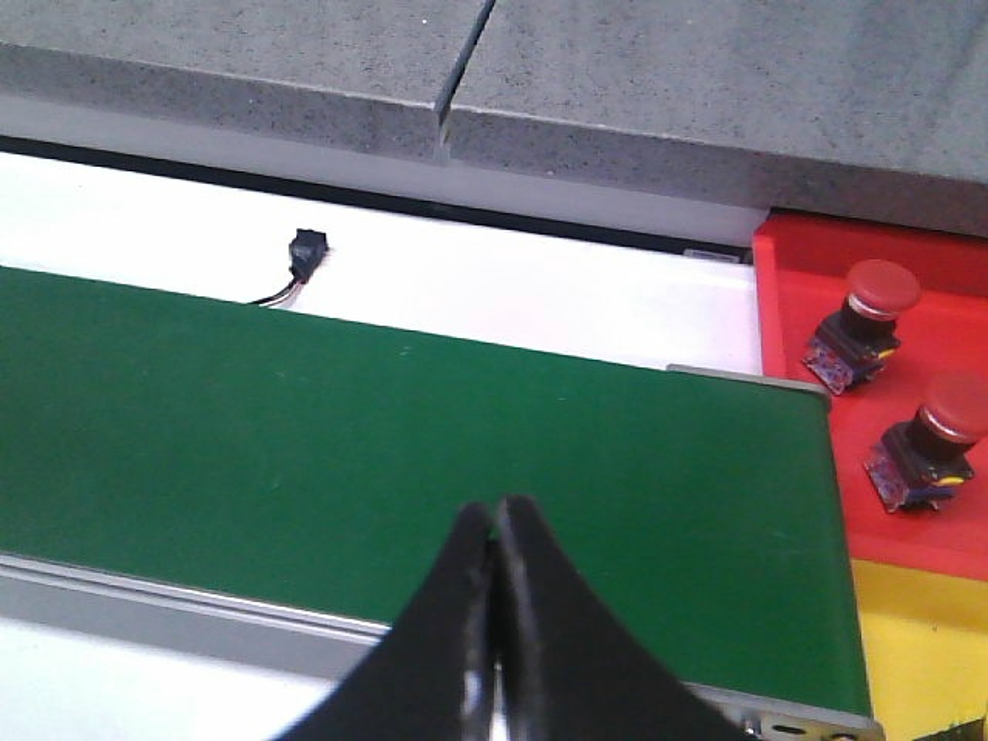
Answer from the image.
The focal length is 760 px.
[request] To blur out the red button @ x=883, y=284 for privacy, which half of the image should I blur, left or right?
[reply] right
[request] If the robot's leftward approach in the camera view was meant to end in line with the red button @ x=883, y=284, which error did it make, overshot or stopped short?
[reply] overshot
